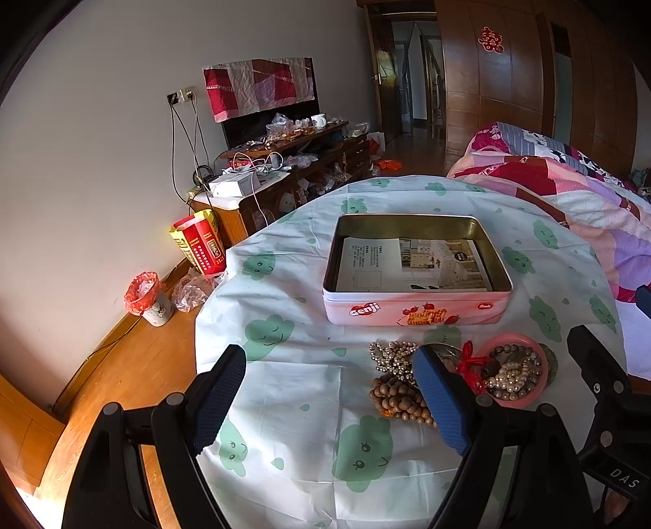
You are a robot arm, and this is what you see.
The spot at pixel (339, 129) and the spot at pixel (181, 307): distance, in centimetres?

Close to 157.4 cm.

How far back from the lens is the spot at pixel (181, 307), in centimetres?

111.4 cm, roughly.

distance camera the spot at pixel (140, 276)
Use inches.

Depth: 42.0 in.

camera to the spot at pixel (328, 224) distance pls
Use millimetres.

I'd estimate 399 mm.

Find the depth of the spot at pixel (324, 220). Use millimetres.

Close to 407 mm.

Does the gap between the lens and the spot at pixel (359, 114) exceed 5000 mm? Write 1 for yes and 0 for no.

0

